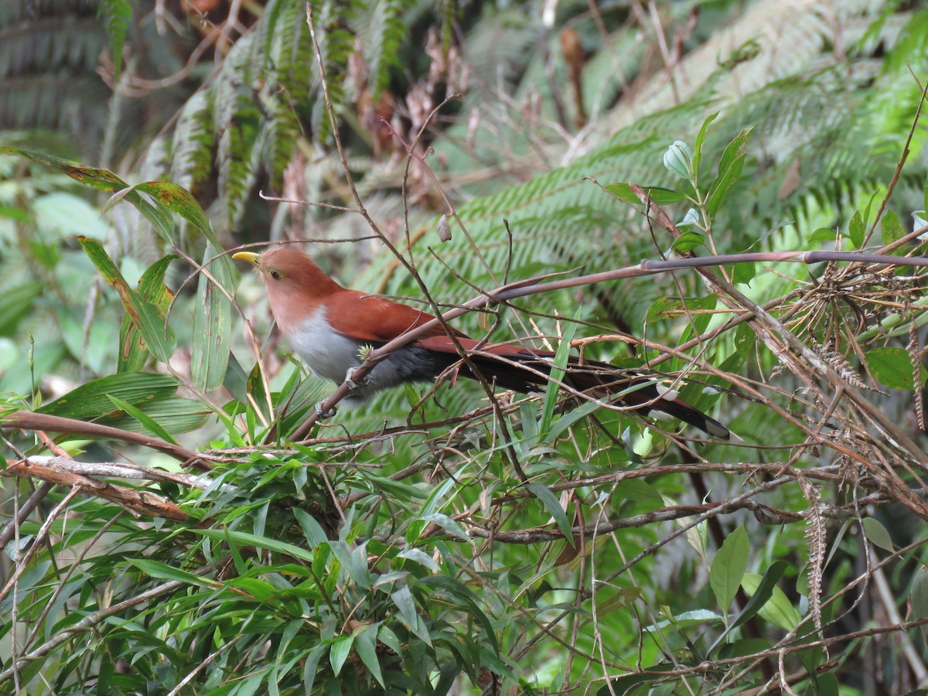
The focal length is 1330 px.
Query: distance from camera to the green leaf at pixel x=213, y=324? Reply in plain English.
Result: Approximately 0.98 m.
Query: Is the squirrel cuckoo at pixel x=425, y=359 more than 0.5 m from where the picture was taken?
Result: yep
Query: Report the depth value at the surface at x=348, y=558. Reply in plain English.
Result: 0.76 m, roughly.
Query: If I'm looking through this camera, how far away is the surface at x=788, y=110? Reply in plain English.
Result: 1.37 m, roughly.
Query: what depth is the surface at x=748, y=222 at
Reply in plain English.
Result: It's 1.29 m away.
